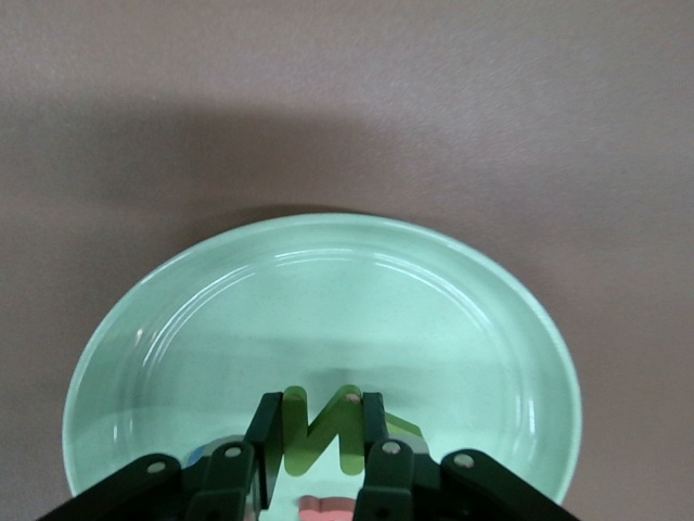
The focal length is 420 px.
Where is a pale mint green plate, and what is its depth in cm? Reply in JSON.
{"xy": [319, 303], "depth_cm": 16.6}
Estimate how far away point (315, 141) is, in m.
0.151
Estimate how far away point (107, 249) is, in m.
0.158
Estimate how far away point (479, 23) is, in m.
0.143
